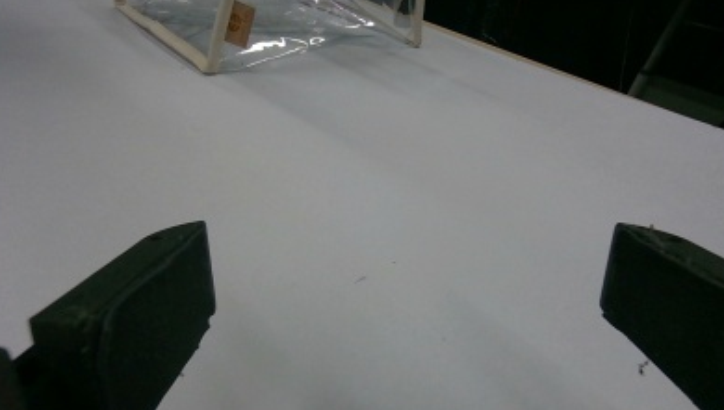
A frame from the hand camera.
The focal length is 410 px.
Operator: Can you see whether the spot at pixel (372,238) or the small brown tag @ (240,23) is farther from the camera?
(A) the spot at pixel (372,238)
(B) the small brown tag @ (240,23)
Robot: (B) the small brown tag @ (240,23)
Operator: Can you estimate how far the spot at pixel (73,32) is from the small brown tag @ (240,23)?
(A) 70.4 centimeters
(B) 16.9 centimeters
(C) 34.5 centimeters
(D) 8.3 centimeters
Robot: (B) 16.9 centimeters
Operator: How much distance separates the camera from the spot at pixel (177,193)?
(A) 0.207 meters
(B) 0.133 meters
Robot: (A) 0.207 meters
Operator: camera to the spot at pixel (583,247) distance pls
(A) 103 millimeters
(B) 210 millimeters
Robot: (B) 210 millimeters
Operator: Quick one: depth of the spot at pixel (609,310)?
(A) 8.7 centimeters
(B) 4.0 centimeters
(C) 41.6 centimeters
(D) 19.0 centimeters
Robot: (A) 8.7 centimeters
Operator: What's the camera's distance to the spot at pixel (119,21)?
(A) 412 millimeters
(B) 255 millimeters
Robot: (A) 412 millimeters
